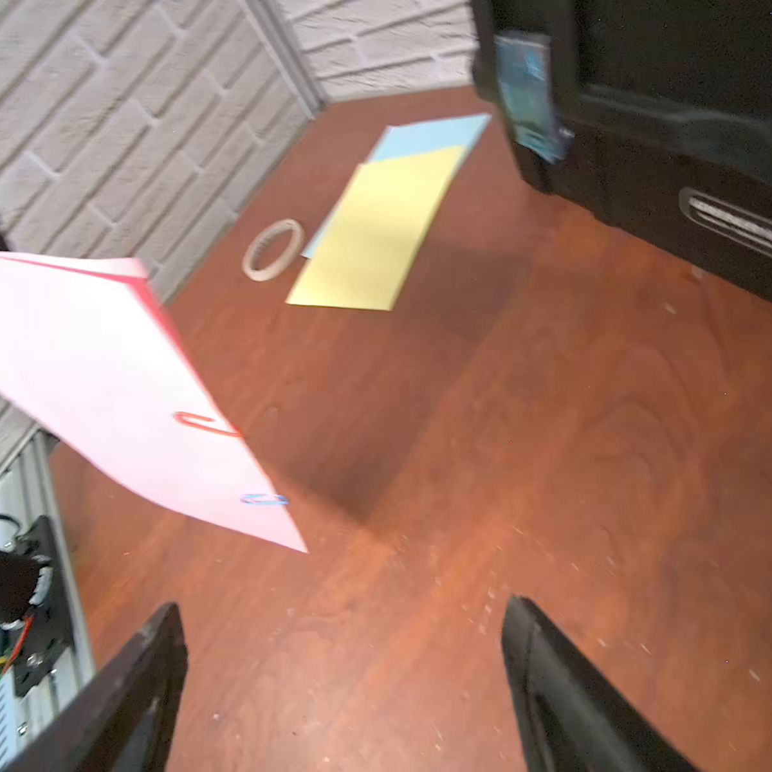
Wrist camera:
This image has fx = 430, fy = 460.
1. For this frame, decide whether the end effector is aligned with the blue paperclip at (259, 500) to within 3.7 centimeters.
Nope.
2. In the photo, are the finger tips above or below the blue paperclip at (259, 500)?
In the photo, the finger tips are below the blue paperclip at (259, 500).
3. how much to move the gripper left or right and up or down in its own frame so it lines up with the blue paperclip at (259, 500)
The gripper should go 1.9 inches left and 2.7 inches down.
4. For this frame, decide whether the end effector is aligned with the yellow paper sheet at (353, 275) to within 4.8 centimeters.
Yep.
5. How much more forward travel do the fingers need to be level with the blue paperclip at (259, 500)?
Estimated 4.5 inches.
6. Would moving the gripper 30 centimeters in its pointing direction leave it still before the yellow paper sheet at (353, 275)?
Yep.
